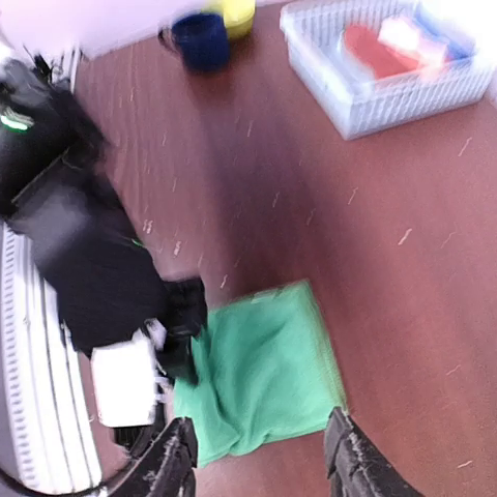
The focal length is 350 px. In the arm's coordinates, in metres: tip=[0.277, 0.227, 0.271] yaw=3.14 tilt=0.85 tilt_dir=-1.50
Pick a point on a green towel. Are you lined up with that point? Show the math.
Green towel: at (269, 387)
Going straight down, the gripper lands at: (283, 409)
Error right in the picture ≈ -0.013 m
Error up in the picture ≈ 0.022 m
Picture right, in the arm's axes = (cos(yaw), sin(yaw)) = (cos(3.14), sin(3.14)) = (-1.000, 0.002)
Picture up, in the arm's axes = (-sin(yaw), cos(yaw)) = (-0.002, -1.000)
Move = error right × picture right + error up × picture up = -0.013 × (-1.000, 0.002) + 0.022 × (-0.002, -1.000) = (0.013, -0.022) m
Target = tip + move = (0.277, 0.227) + (0.013, -0.022) = (0.290, 0.205) m
Length of the move = √(0.013² + (-0.022)²) = 0.026 m
Lined up (within 0.02 m)? 0.026 ≥ 0.02, so no
